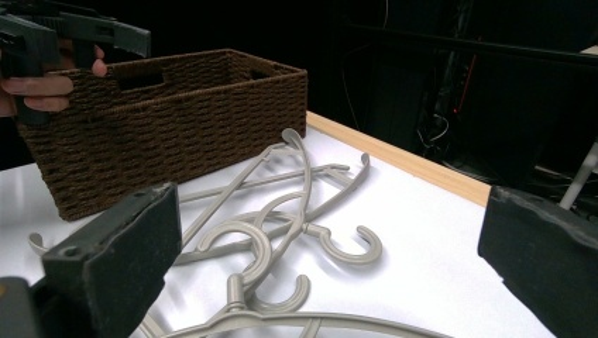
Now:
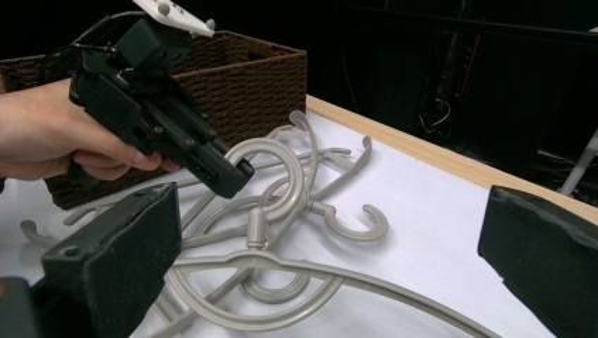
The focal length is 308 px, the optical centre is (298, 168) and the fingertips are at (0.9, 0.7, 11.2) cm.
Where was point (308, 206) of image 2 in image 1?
[303, 228]
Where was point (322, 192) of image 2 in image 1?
[319, 209]
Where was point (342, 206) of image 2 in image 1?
[337, 225]
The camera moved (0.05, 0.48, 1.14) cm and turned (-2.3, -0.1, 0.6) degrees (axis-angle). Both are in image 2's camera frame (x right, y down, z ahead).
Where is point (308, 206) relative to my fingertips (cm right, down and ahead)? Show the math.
Same point in image 1: (303, 228)
Lens distortion: small
Without the rotation = (303, 228) rotated by (2.3, 0.1, -0.6) degrees = (304, 215)
Parallax in y = 215 − 206 = 9 px, too small to triangulate
Depth ≈ 34.3 cm
Right of the camera = (x − centre x) × depth / focal length = (308 − 298) × 34.3 / 308 = 1.1 cm
Down from the camera = (y − centre y) × depth / focal length = (206 − 168) × 34.3 / 308 = 4.2 cm
Offset = (right, down, depth) − fingertips = (1.1, 4.2, 34.3) − (0.9, 0.7, 11.2) = (0.2, 3.5, 23.1) cm
If I closed now, would that point be between the fingertips? no
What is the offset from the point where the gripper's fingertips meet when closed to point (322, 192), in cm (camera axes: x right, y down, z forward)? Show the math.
Same point in image 1: (319, 209)
Lens distortion: small
Without the rotation = (319, 209) rotated by (2.3, 0.1, -0.6) degrees = (320, 196)
Parallax in y = 196 − 192 = 4 px, too small to triangulate
Depth ≈ 36.6 cm
Right of the camera = (x − centre x) × depth / focal length = (322 − 298) × 36.6 / 308 = 2.9 cm
Down from the camera = (y − centre y) × depth / focal length = (192 − 168) × 36.6 / 308 = 2.9 cm
Offset = (right, down, depth) − fingertips = (2.9, 2.9, 36.6) − (0.9, 0.7, 11.2) = (2.0, 2.2, 25.4) cm
If I closed now, would that point be between the fingertips? no
